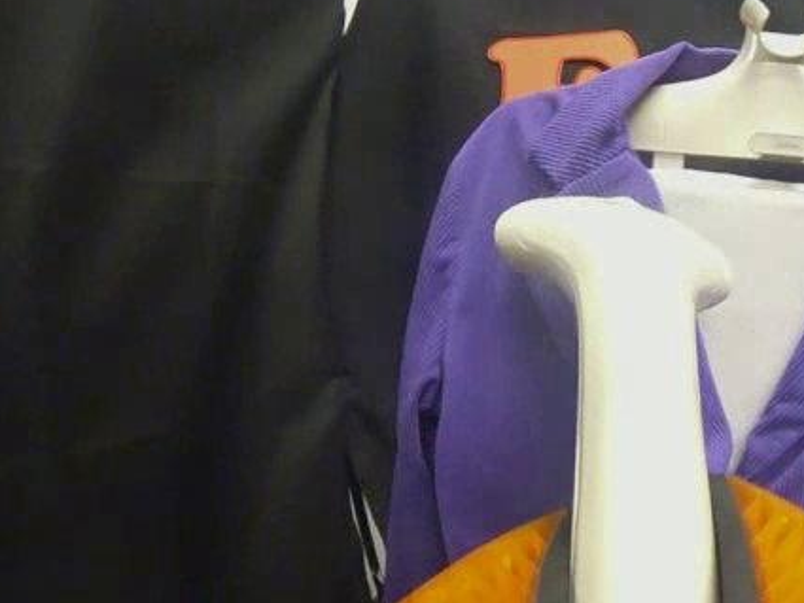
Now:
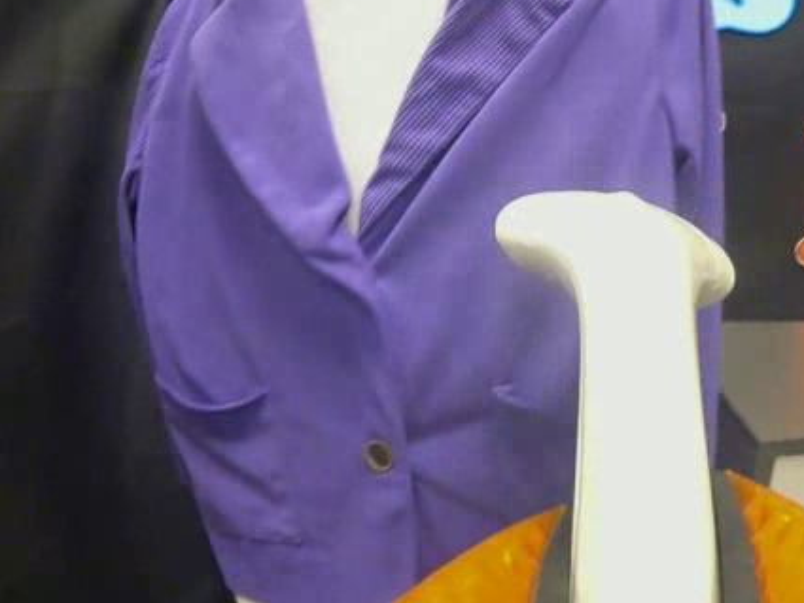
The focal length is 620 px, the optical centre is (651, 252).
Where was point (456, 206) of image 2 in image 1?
out of view
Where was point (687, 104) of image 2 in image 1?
out of view
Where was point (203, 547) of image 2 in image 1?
out of view
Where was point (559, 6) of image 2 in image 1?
out of view
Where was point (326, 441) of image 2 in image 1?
out of view
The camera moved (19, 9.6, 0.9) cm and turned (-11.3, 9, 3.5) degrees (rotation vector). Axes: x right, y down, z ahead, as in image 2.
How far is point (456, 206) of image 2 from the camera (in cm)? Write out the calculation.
In image 1: out of view, so can't triangulate
Depth by eye ≈ 36.6 cm
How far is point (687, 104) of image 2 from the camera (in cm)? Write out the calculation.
In image 1: out of view, so can't triangulate
Depth by eye ≈ 40.4 cm
